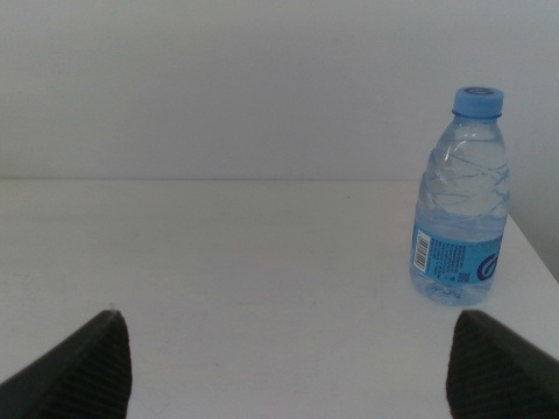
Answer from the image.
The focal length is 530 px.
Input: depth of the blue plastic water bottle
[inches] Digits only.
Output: 14.8
